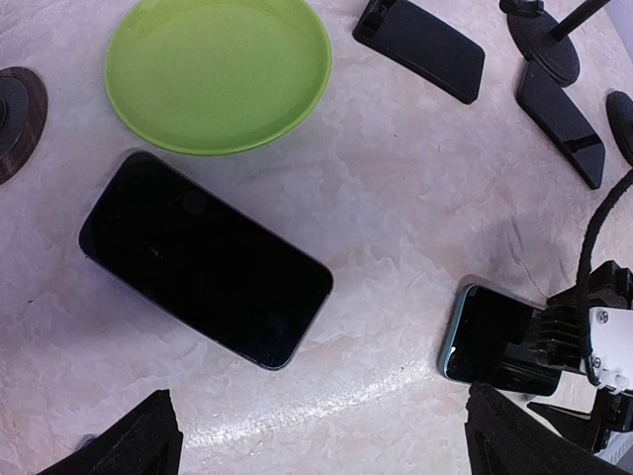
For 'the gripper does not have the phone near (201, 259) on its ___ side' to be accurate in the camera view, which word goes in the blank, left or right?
right
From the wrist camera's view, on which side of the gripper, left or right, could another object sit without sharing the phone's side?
right
